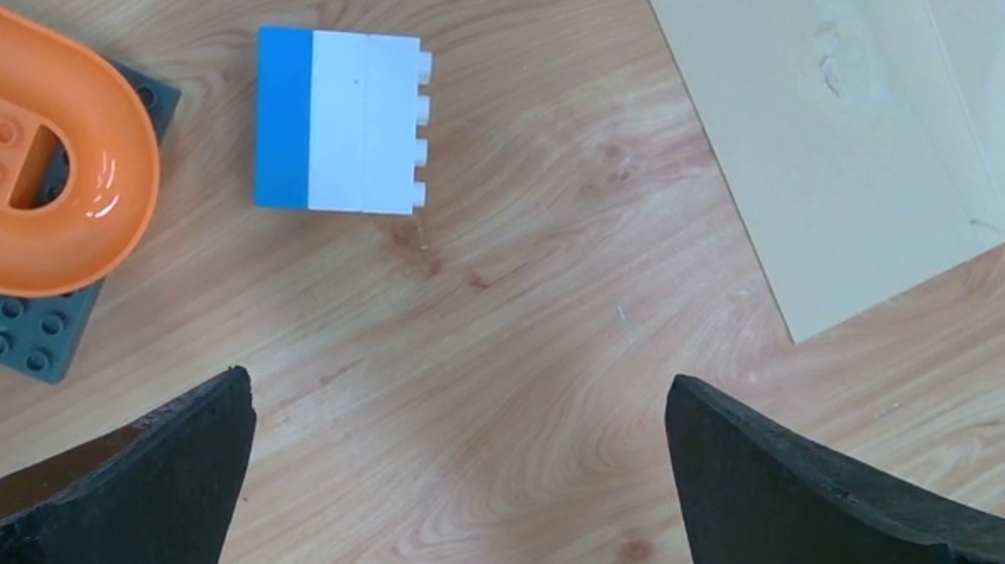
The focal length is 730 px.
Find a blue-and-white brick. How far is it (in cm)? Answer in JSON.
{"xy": [340, 151], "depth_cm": 26.6}
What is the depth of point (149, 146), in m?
0.264
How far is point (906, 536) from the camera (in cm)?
7.3
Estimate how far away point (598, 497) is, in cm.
32.4
